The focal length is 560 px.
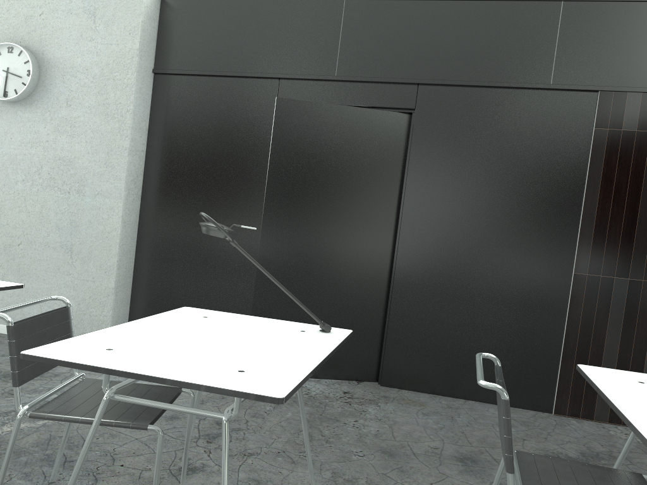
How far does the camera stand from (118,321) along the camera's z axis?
13.1 ft

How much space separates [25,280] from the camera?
13.3 ft

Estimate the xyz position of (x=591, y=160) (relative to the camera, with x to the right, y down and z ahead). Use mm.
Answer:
(1610, -491, 3362)

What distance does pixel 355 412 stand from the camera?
316cm

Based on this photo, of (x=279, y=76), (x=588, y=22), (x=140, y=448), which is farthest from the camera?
(x=279, y=76)

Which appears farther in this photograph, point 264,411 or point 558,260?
point 558,260

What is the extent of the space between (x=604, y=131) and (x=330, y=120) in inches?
65.7

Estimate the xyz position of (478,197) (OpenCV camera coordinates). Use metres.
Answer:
(0.98, -0.28, 3.53)

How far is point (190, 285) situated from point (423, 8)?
2.44 meters

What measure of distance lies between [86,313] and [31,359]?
2.72m

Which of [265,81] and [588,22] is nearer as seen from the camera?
[588,22]

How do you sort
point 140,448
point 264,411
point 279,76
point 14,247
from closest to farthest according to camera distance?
point 140,448 → point 264,411 → point 279,76 → point 14,247

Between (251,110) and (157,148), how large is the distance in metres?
0.76

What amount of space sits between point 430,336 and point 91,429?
8.21ft

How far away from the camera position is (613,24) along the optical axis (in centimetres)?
335

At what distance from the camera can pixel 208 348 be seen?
1.63 meters

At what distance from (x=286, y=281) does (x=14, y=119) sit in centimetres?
233

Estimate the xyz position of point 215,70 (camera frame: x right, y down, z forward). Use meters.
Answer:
(-0.75, -1.21, 3.92)

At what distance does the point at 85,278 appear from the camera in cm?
393

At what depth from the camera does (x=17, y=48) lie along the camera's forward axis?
156 inches

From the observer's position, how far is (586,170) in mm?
3384

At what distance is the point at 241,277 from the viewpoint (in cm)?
390

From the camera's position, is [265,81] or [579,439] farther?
[265,81]
